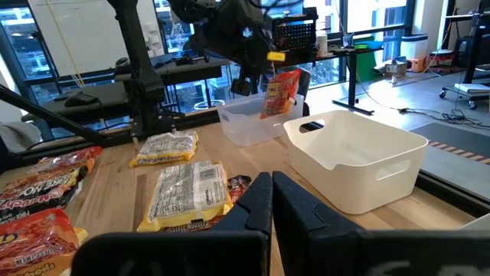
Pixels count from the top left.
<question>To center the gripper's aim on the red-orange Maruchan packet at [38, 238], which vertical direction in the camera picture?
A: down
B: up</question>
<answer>A: down</answer>
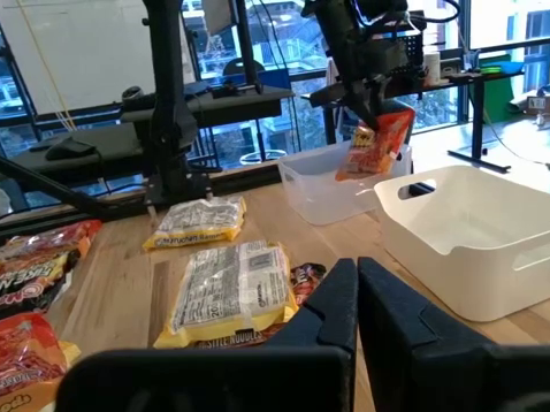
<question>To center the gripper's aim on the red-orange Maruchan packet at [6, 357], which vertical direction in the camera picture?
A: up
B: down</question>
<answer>B: down</answer>
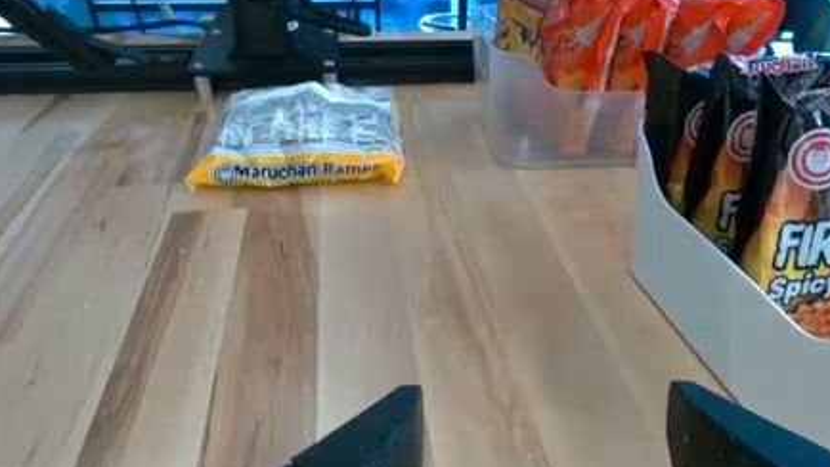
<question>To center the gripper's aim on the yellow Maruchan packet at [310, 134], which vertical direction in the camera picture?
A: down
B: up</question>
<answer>B: up</answer>
